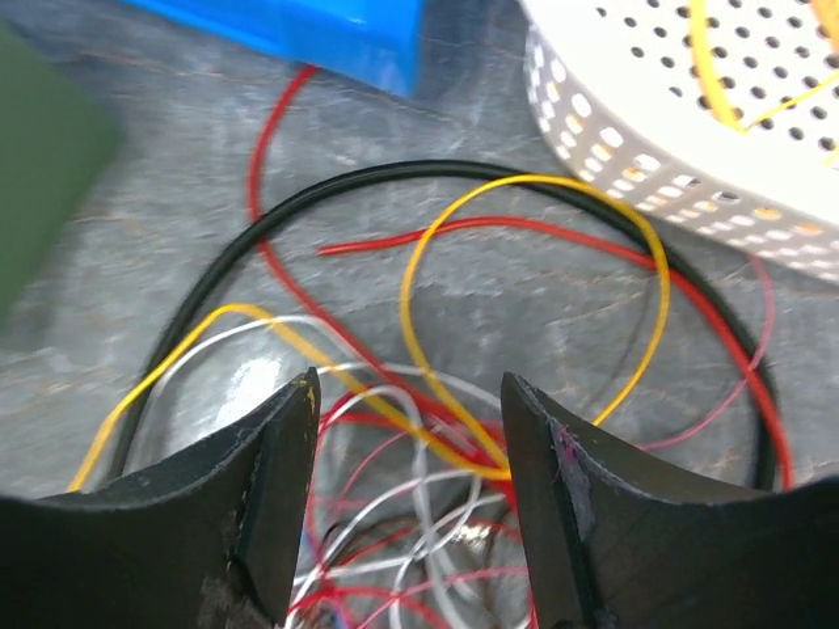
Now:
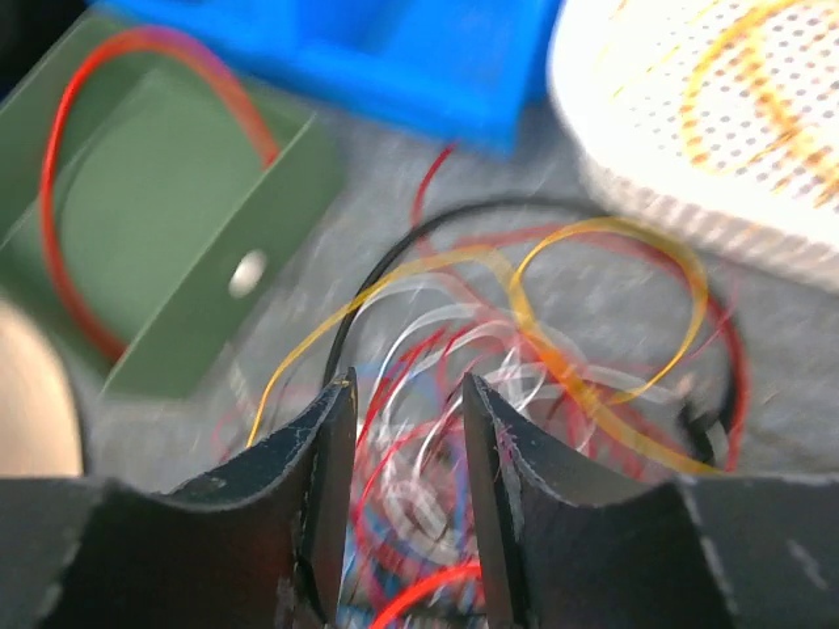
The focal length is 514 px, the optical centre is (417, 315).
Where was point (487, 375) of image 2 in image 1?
[386, 483]
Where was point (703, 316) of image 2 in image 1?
[715, 354]
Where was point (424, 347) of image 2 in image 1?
hidden
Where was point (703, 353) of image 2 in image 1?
[719, 417]
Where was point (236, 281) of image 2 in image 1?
out of view
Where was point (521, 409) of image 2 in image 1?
[444, 537]
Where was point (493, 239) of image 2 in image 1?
[386, 239]
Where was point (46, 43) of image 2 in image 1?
out of view
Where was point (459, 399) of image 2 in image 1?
[342, 528]
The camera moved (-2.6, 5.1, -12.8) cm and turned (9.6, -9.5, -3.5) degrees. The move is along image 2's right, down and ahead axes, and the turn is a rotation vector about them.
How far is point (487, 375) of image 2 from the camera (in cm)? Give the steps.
Match in image 1: (386, 483)
Lens distortion: small
Without the rotation = (386, 483) rotated by (-9.6, 9.5, 3.5) degrees = (459, 586)
Parallax in y = 586 - 375 = 211 px
Pixels from centre = 586 - 315 = 271 px
Depth = (focal length × move down - pixels from centre × move ahead) / parallax = (514 × 5.1 - 271 × (-12.8)) / 211 = (2621.4 - (-3468.8)) / 211 = 6090.2 / 211 = 28.9 cm
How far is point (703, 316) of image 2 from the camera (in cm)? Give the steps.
Match in image 1: (715, 354)
Lens distortion: small
Without the rotation = (715, 354) rotated by (-9.6, 9.5, 3.5) degrees = (849, 478)
Parallax in y = 478 - 316 = 162 px
Pixels from centre = 478 - 315 = 163 px
Depth = (focal length × move down - pixels from centre × move ahead) / parallax = (514 × 5.1 - 163 × (-12.8)) / 162 = (2621.4 - (-2086.4)) / 162 = 4707.8 / 162 = 29.1 cm
